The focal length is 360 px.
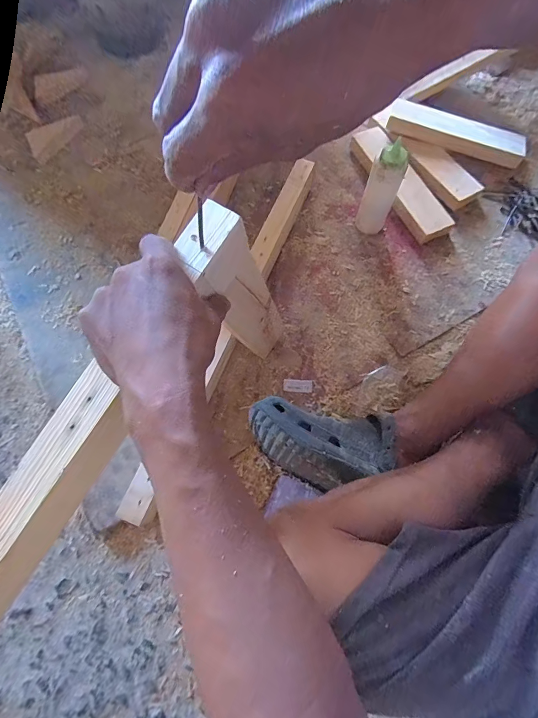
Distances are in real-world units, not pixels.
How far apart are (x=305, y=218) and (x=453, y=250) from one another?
292mm

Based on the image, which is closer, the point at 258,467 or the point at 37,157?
the point at 258,467

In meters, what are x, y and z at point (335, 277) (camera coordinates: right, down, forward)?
(0.125, -0.153, 0.672)

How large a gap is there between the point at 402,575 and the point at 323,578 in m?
0.073

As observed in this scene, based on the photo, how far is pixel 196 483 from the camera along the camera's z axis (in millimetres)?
215

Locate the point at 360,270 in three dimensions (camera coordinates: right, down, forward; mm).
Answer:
(175, -168, 678)

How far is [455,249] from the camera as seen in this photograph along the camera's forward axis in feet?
2.248

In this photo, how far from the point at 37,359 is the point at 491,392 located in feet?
2.338

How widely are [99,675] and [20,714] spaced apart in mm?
103

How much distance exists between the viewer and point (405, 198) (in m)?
0.693

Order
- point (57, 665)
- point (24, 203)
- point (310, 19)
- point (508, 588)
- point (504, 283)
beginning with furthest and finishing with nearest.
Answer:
point (24, 203), point (504, 283), point (57, 665), point (508, 588), point (310, 19)

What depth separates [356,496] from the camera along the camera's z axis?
1.245 feet

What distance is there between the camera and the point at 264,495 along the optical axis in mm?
550

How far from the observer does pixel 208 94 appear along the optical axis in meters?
0.144

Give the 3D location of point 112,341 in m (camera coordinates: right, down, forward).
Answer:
(-0.107, -0.012, 0.245)

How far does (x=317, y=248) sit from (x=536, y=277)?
363 mm

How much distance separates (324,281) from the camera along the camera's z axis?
0.670 m

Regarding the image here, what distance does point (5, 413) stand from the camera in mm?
602

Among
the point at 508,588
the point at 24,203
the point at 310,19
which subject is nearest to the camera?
the point at 310,19

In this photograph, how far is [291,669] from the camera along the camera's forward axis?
0.624 feet

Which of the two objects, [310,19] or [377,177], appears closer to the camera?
[310,19]

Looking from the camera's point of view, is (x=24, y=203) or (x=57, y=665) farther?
(x=24, y=203)

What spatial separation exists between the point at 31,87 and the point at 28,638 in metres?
1.053
